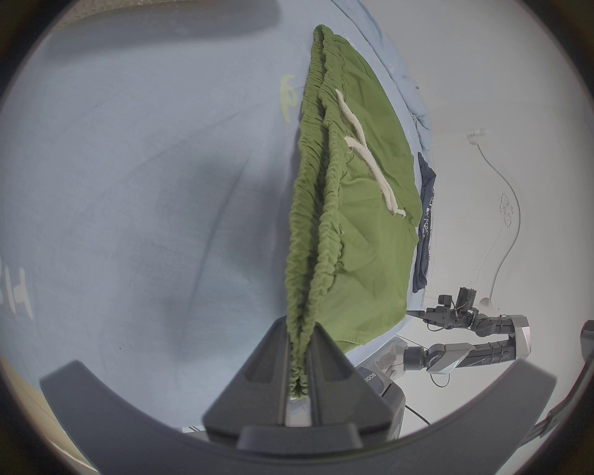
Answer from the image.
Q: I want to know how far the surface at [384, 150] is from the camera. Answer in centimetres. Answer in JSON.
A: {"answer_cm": 20}
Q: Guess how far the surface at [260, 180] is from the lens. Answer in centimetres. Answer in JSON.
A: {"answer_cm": 10}
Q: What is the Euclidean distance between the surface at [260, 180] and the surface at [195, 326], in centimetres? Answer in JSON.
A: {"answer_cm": 10}
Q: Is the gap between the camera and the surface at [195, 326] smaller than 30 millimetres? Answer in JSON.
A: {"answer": false}
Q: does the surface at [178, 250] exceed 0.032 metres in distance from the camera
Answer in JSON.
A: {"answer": true}
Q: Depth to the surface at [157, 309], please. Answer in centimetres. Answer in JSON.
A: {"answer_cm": 6}
